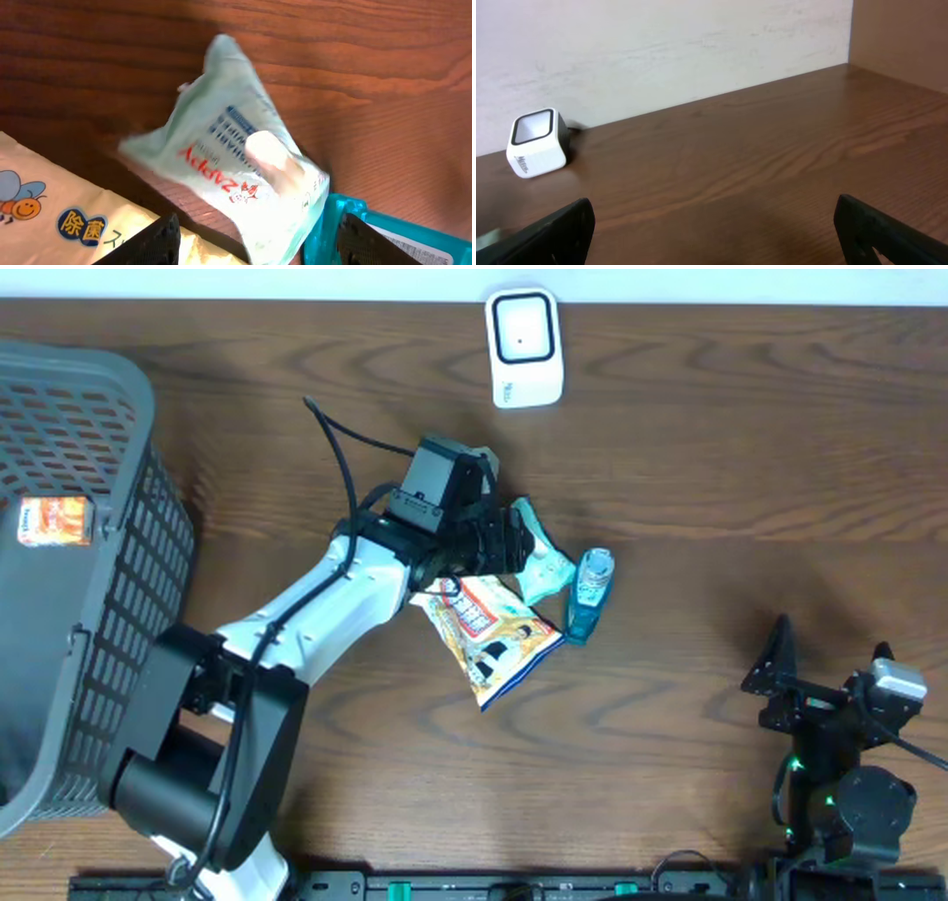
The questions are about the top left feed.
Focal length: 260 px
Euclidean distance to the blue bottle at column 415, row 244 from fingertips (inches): 4.0
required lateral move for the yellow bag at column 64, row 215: left
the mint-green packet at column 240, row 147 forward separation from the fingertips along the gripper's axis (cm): 5.0
